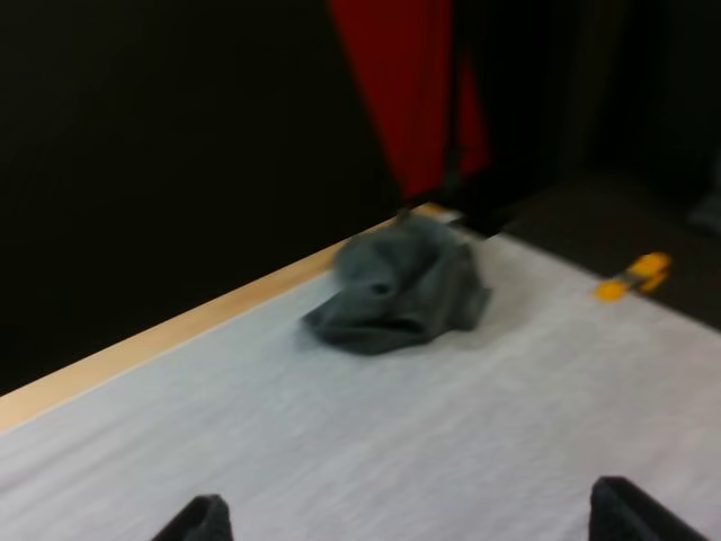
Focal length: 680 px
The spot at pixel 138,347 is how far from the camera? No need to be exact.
The depth is 618 mm.
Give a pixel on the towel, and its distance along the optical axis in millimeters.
400,287, 677 mm
